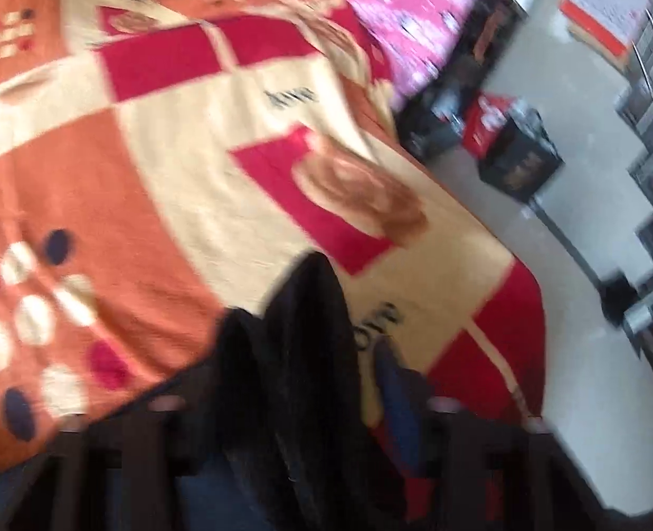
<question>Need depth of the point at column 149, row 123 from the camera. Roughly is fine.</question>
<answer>Around 25 cm.</answer>
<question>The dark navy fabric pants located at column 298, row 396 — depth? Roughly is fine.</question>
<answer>Around 11 cm.</answer>
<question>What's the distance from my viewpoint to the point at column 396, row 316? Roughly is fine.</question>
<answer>Around 22 cm.</answer>
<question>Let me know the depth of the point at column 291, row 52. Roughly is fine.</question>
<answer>Around 34 cm.</answer>
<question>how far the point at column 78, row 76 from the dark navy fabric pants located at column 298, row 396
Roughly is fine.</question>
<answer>Around 34 cm.</answer>
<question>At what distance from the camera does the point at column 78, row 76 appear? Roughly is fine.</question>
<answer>Around 21 cm.</answer>
